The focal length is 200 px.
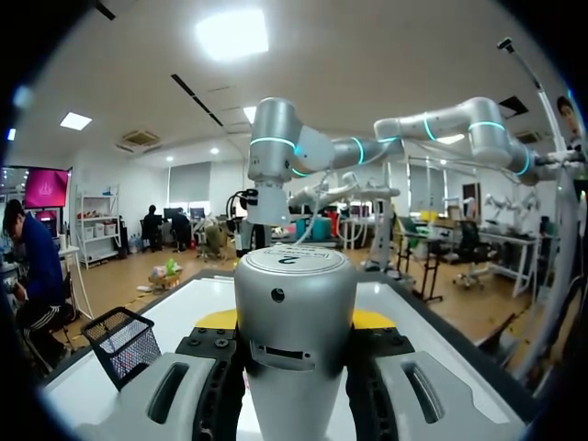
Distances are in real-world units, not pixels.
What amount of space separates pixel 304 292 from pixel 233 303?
41.1 cm

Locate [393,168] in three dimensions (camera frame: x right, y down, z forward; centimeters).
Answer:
(237.6, -147.6, 431.5)

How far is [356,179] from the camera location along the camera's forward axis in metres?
1.40

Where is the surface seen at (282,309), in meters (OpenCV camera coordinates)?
(-0.006, 0.029, 0.064)

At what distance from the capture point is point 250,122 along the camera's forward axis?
317.2cm

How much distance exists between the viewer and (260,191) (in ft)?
1.26

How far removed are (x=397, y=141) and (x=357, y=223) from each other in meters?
4.08

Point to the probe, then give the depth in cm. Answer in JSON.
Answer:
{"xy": [294, 286], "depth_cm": 6.4}

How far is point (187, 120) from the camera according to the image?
8.710 ft

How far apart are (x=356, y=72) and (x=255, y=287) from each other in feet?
8.41

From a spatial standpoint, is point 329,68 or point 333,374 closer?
point 333,374

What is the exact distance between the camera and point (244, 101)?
2.39m

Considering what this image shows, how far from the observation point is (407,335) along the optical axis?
10.48 inches

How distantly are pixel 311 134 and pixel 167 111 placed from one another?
3196 millimetres

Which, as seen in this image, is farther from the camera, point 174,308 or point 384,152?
point 384,152

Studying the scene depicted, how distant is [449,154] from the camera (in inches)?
138.59

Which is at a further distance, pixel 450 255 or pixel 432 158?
pixel 432 158

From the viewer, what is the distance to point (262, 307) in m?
0.07
